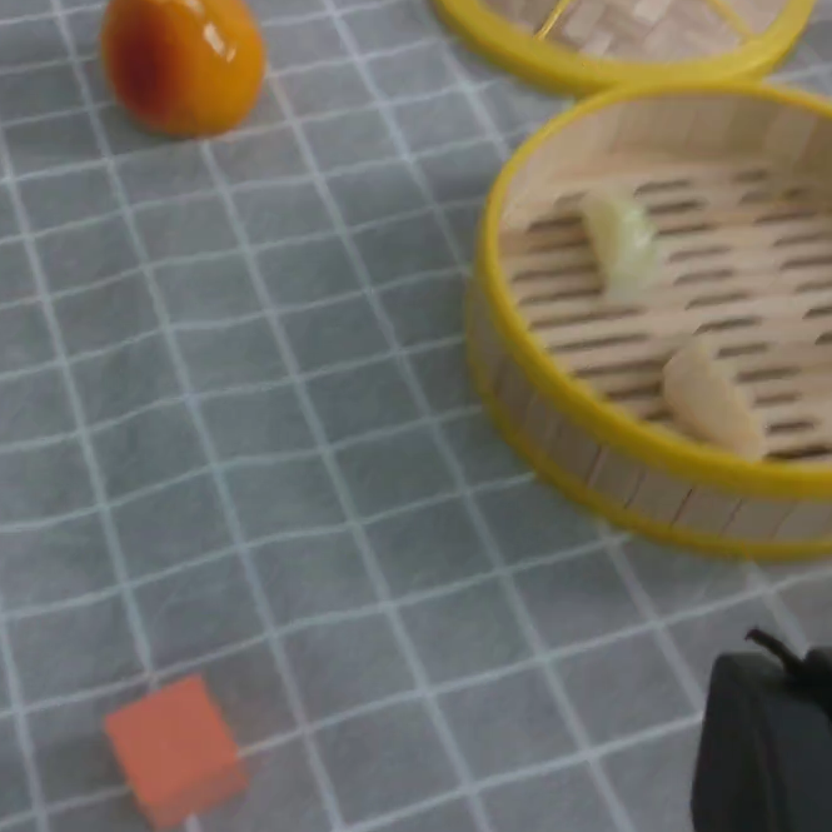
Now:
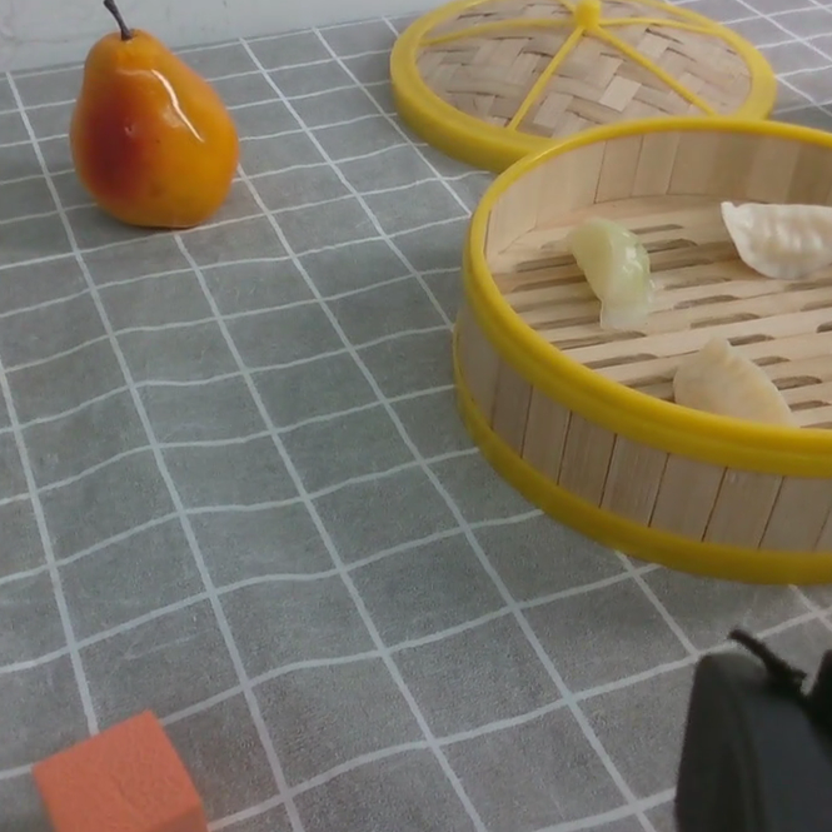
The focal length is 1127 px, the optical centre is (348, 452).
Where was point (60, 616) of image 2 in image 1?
[114, 555]
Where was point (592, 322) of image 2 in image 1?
[596, 293]
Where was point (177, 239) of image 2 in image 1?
[204, 149]
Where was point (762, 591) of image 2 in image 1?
[721, 564]
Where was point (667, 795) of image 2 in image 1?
[617, 746]
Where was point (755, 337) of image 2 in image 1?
[746, 319]
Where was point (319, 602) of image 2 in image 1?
[334, 556]
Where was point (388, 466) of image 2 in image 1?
[400, 420]
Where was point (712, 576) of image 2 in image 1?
[675, 548]
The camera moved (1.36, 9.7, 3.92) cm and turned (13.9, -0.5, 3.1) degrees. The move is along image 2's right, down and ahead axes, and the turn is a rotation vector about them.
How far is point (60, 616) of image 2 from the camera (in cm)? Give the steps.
Same point in image 1: (114, 555)
Lens distortion: small
Without the rotation = (114, 555) rotated by (-13.9, 0.5, -3.1) degrees = (126, 855)
Shift in y = 855 − 616 = 239 px
Pixels from centre = 855 − 452 = 403 px
Depth = (focal length × move down − pixels from centre × move ahead) ÷ shift = (1127 × 9.7 − 403 × 3.92) ÷ 239 = (10931.9 − 1579.76) ÷ 239 = 9352.14 ÷ 239 = 39.1 cm
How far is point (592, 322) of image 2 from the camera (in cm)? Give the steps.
Same point in image 1: (596, 293)
Lens distortion: small
Without the rotation = (596, 293) rotated by (-13.9, 0.5, -3.1) degrees = (603, 554)
Shift in y = 554 − 322 = 232 px
Pixels from centre = 554 − 452 = 102 px
Depth = (focal length × move down − pixels from centre × move ahead) ÷ shift = (1127 × 9.7 − 102 × 3.92) ÷ 232 = (10931.9 − 399.84) ÷ 232 = 10532.06 ÷ 232 = 45.4 cm
